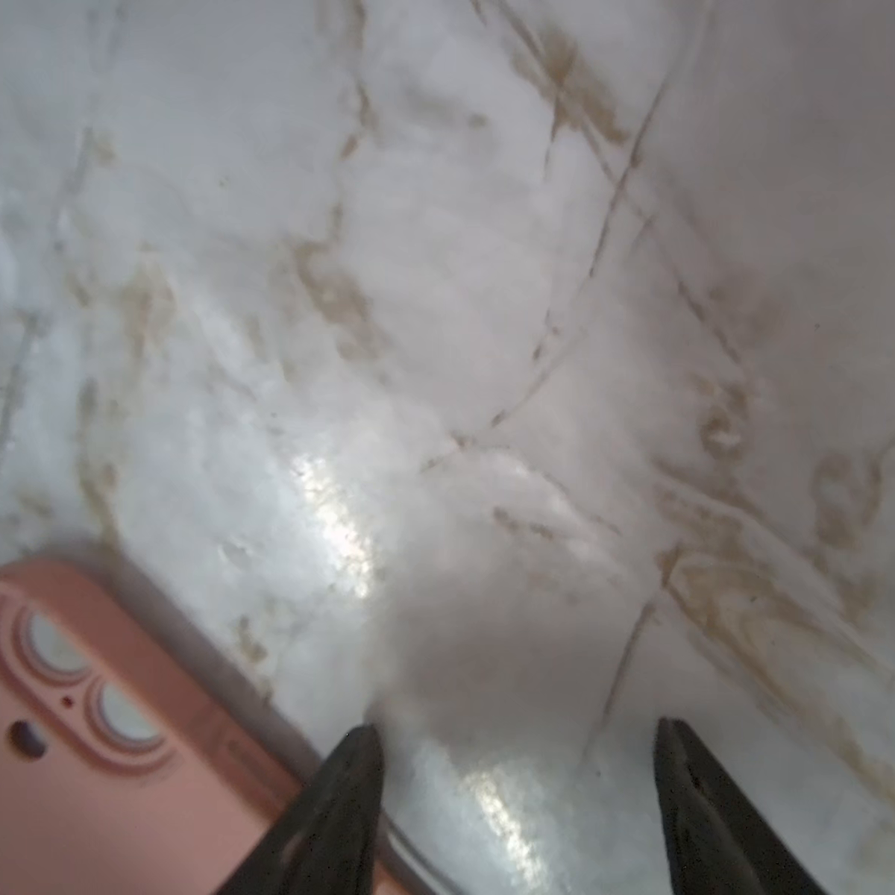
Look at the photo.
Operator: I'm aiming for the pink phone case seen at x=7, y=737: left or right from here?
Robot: left
